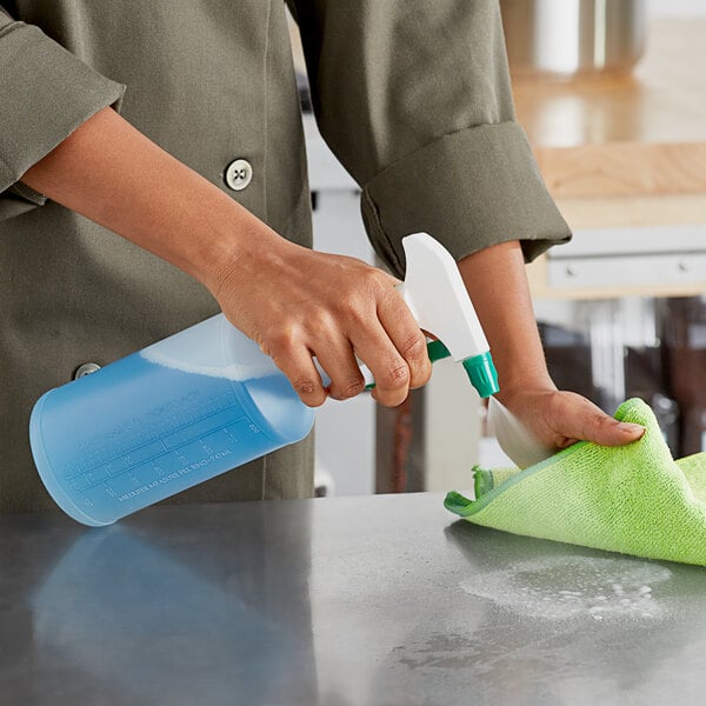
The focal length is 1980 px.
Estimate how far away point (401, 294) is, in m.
1.088
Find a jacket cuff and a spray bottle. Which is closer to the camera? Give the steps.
Jacket cuff: pixel (465, 195), depth ≈ 133.5 cm
Spray bottle: pixel (213, 403), depth ≈ 112.1 cm
Depths: 112.1 < 133.5
Answer: spray bottle
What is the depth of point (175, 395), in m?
1.131
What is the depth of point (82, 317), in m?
1.316
